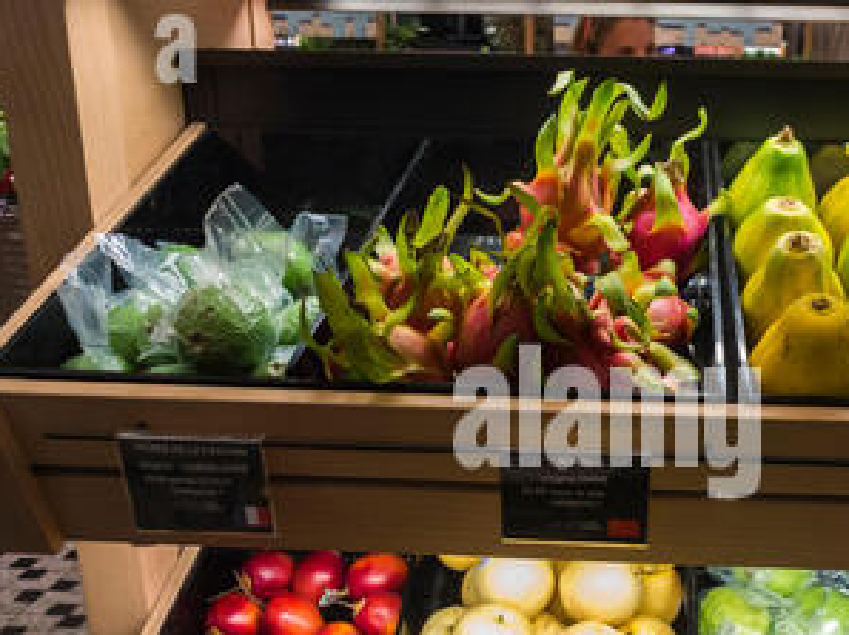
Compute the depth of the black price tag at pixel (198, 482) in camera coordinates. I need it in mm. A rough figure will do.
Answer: The depth is 1133 mm.
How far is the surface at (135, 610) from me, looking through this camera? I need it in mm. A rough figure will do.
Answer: It's roughly 1510 mm from the lens.
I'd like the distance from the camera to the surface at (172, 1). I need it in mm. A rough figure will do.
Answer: Roughly 1360 mm.
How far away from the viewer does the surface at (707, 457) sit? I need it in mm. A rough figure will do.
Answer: It's about 1108 mm away.
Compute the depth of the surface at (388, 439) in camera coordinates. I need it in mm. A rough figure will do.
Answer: That's 1117 mm.
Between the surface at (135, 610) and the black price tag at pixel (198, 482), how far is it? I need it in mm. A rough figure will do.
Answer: They're about 431 mm apart.
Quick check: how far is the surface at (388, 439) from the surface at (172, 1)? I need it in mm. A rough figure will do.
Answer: About 508 mm, straight-line.
